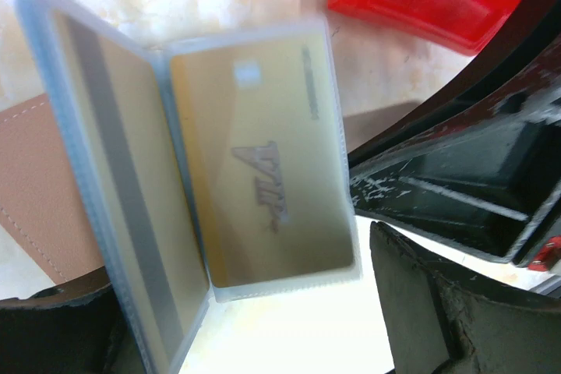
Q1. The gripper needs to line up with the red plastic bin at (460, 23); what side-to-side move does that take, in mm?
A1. 99 mm to the right

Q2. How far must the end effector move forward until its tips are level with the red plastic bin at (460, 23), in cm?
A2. 10.9 cm

